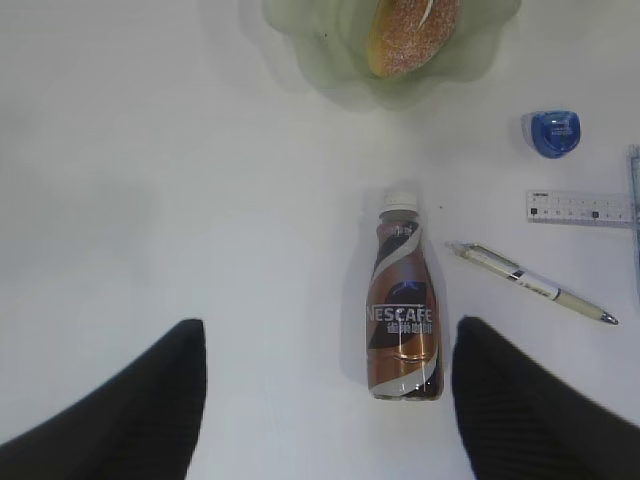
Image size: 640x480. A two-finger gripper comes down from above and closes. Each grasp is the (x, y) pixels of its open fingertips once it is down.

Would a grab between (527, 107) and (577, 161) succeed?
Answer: Yes

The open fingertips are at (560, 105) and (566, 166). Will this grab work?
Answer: Yes

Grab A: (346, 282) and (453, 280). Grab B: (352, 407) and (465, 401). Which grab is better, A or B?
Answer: A

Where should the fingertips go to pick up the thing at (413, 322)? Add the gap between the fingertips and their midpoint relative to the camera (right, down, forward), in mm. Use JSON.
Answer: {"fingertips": [[352, 289], [446, 289]], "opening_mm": 76, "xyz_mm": [64, 54, 402]}

